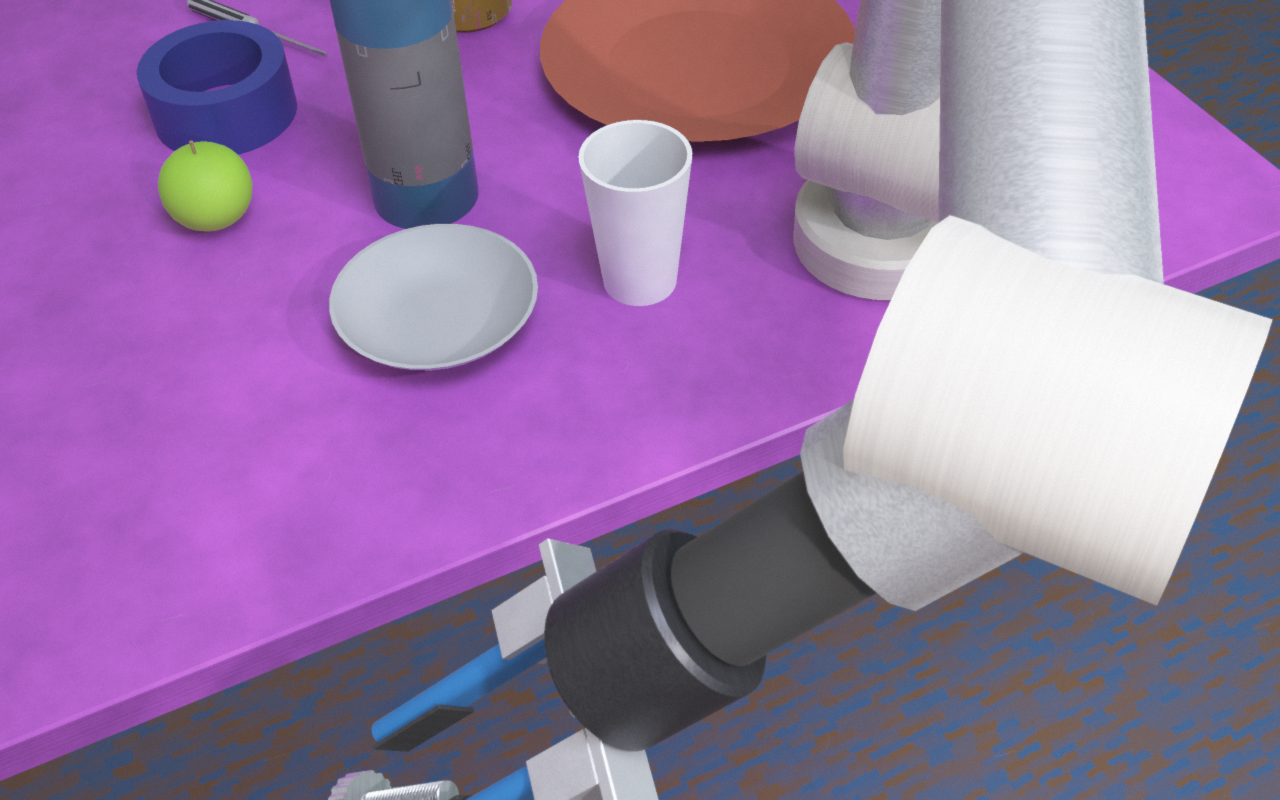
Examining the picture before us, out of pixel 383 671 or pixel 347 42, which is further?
pixel 383 671

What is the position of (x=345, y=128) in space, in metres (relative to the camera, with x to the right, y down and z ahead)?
(-0.224, -0.206, 1.078)

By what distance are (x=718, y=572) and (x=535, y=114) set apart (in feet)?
2.231

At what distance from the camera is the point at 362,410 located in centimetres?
88.6

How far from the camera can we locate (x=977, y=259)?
412mm

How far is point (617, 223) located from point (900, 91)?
188 mm

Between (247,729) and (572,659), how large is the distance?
129.2cm

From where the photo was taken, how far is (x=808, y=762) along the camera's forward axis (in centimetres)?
162.3

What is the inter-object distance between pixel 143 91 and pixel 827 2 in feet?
1.744

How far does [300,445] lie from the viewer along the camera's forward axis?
0.868 m

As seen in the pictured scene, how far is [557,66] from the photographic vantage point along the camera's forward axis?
3.585 ft

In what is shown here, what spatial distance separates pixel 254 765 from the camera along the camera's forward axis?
1639 mm

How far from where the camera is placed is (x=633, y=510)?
2.784ft

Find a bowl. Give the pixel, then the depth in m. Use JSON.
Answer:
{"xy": [433, 296], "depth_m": 0.947}

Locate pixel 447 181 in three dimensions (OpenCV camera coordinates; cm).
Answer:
(-13.2, -15.0, 97.5)

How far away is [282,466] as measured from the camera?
857 millimetres

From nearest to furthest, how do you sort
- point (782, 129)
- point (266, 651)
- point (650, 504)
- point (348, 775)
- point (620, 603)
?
point (620, 603) → point (348, 775) → point (266, 651) → point (650, 504) → point (782, 129)
